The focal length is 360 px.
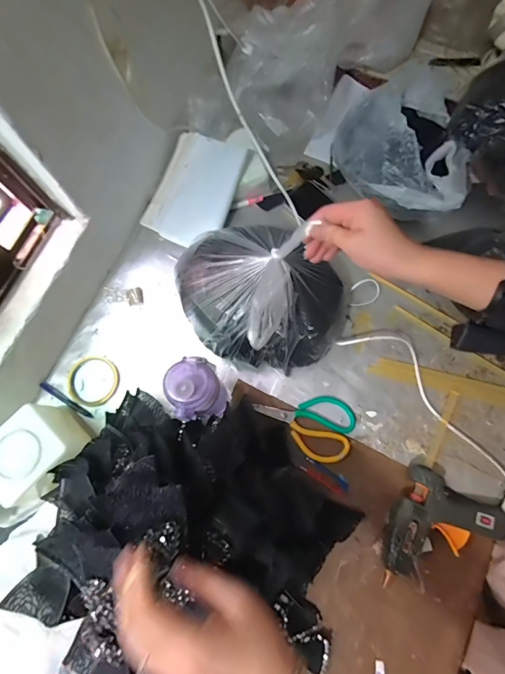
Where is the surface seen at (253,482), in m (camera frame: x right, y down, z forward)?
(0.001, 0.194, 0.476)

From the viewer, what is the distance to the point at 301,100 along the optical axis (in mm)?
703

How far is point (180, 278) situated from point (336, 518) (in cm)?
45.6

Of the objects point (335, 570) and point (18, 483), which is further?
point (335, 570)

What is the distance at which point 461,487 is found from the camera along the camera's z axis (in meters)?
0.58

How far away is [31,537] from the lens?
1.840ft

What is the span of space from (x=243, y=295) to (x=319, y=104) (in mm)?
406

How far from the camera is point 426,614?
534 millimetres

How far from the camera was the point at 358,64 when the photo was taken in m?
0.75

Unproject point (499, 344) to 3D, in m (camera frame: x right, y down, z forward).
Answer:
(0.259, 0.008, 0.375)

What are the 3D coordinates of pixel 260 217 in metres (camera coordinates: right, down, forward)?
(0.017, -0.251, 0.747)

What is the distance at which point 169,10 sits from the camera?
52.7 cm

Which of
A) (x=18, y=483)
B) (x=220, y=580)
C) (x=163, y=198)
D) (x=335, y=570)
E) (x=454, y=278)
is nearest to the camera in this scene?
(x=220, y=580)

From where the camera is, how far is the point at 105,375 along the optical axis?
648 mm

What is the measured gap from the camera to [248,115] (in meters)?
0.70

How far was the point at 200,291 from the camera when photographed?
0.57 m

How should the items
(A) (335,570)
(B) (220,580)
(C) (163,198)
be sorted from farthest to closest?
(C) (163,198)
(A) (335,570)
(B) (220,580)

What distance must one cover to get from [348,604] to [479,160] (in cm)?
78.7

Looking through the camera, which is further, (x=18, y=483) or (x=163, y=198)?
(x=163, y=198)

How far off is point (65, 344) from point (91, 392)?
0.11m

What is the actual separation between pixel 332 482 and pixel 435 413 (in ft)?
0.70

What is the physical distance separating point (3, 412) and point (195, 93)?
0.64 meters

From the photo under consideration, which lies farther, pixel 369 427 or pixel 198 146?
pixel 198 146
